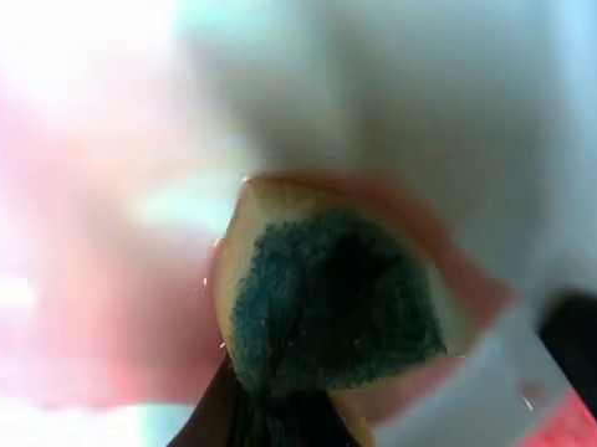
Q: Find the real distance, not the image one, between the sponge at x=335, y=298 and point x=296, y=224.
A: 1.8 cm.
